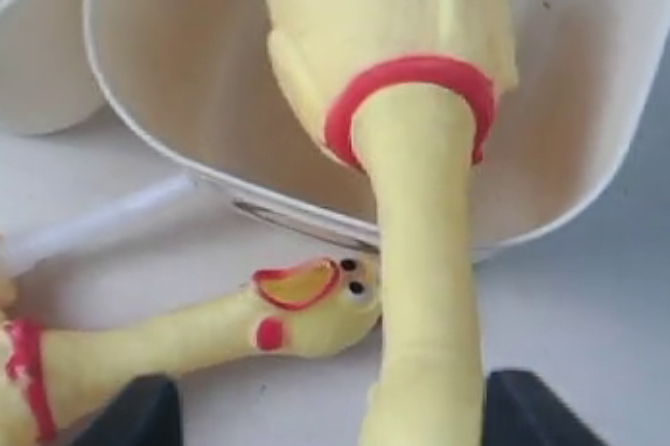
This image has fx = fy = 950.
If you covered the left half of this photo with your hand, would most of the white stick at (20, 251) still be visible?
no

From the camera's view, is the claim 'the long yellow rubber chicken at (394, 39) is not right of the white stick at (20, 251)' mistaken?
yes

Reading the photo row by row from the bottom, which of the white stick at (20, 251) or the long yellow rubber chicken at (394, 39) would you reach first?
the white stick

